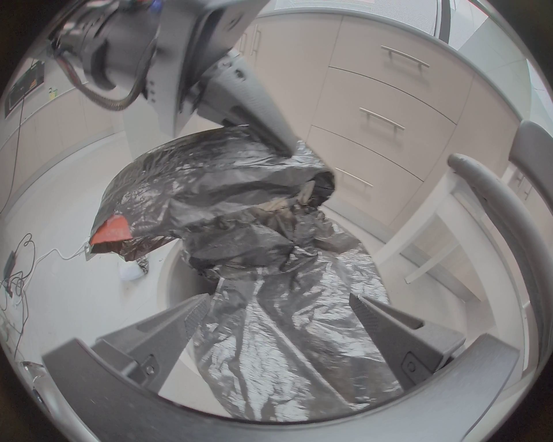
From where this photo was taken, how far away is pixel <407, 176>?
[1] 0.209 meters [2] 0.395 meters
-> 2
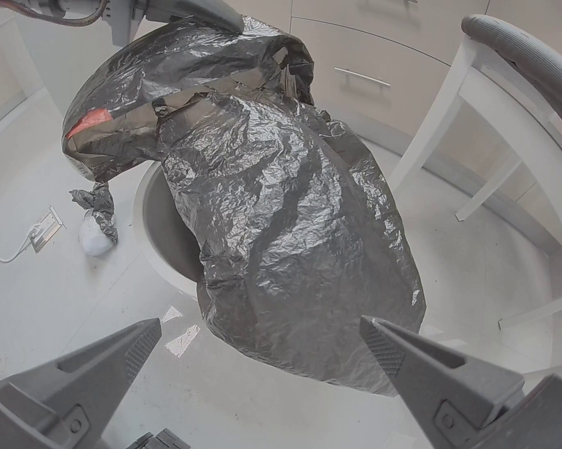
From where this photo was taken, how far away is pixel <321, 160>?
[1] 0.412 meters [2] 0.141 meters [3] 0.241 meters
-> 2
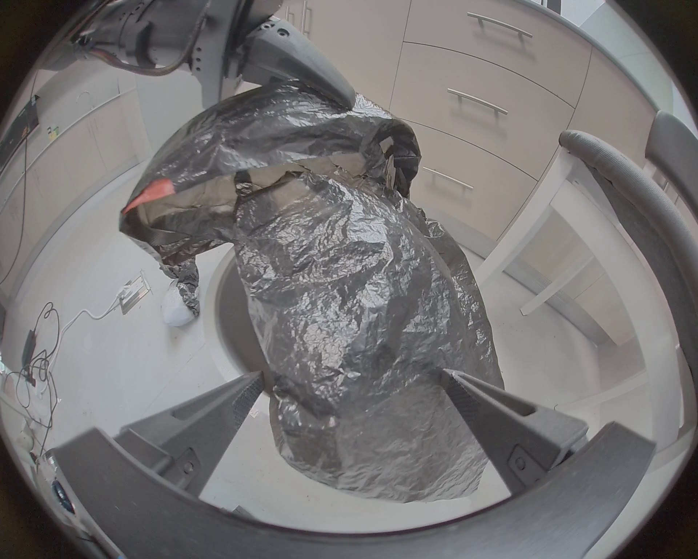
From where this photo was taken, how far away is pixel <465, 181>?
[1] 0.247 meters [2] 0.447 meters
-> 2
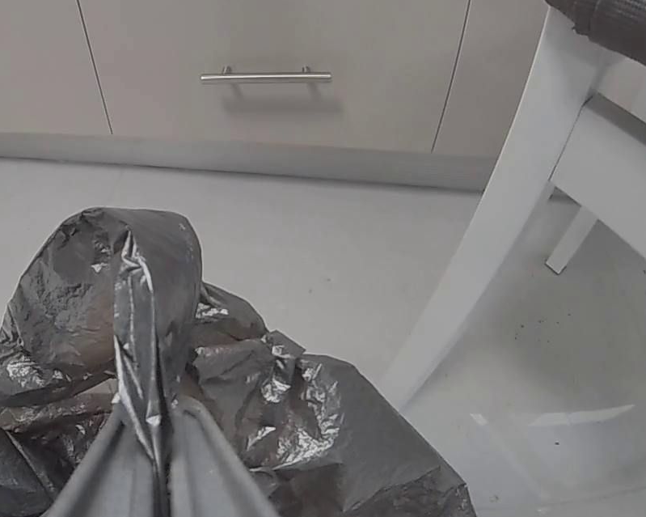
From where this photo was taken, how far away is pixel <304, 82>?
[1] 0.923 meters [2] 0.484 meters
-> 2
